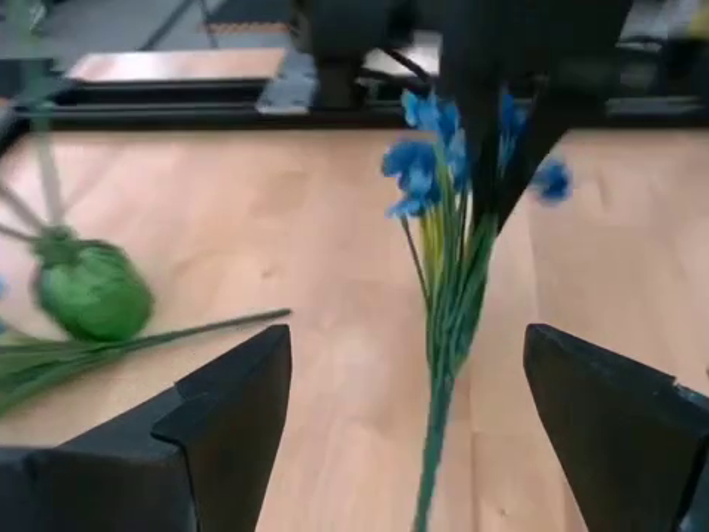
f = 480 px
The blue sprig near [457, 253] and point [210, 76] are 18.7 inches apart.
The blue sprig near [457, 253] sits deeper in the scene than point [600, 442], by 6.2 inches.
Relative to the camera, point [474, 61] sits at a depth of 7.7 inches.
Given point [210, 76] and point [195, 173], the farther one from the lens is point [210, 76].
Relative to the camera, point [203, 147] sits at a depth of 19.9 inches.
